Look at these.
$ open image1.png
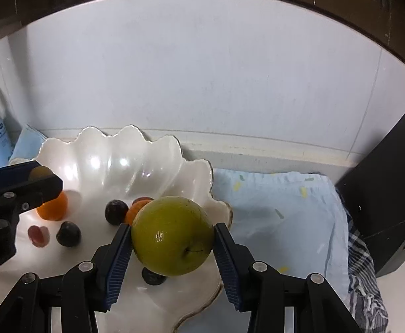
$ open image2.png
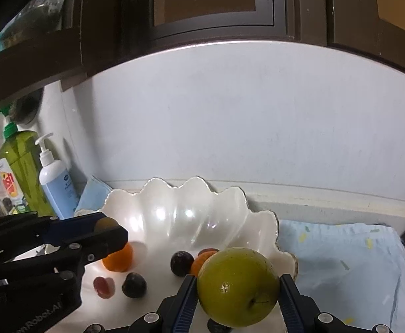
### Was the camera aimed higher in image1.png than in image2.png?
no

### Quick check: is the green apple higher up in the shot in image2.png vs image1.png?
no

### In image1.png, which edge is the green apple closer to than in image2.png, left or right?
left

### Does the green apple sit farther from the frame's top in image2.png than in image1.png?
yes

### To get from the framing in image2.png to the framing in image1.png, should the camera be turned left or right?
right

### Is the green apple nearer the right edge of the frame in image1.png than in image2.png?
no

